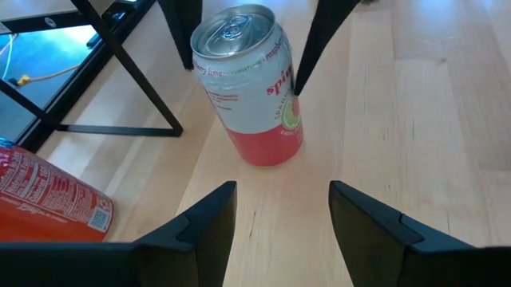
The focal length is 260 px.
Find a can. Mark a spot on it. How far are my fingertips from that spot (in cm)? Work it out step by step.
Where the fingertips would meet: at (281, 191), depth ≈ 11.0 cm
Can: at (240, 43), depth ≈ 14.8 cm
Forward = object depth - fingertip depth = 14.8 - 11.0 = 3.8 cm
Right of the fingertips ≈ -2.0 cm
Down from the fingertips ≈ -7.8 cm
Total distance = √(forward² + right² + down²) = √(3.8² + (-2.0)² + (-7.8)²) = 8.9 cm
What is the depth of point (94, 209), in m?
0.215
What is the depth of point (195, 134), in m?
0.284
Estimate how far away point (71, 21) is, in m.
0.185
